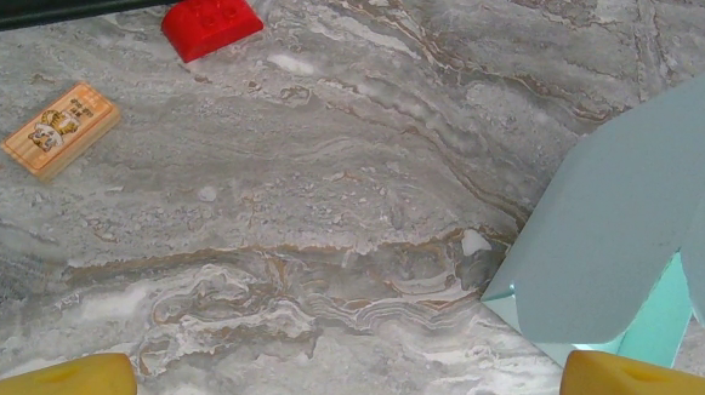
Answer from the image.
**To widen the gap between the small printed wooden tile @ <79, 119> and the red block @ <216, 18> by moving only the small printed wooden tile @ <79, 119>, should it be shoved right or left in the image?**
Left

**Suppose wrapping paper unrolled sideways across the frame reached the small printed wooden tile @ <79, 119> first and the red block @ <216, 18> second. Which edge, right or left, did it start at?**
Left

